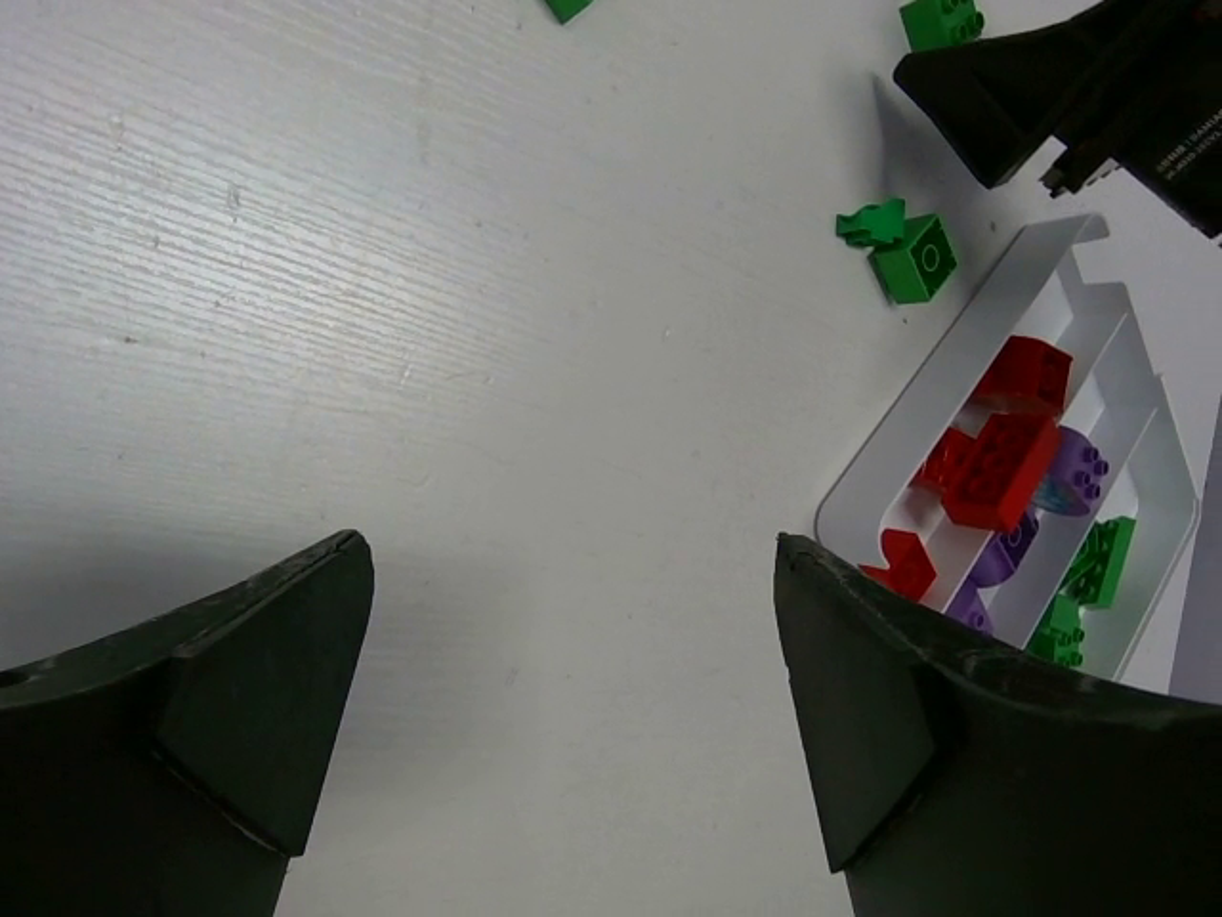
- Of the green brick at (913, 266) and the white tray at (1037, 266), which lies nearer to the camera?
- the green brick
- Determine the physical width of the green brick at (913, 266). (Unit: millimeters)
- roughly 39mm
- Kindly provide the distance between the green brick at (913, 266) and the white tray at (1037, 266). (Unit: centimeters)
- roughly 11.0cm
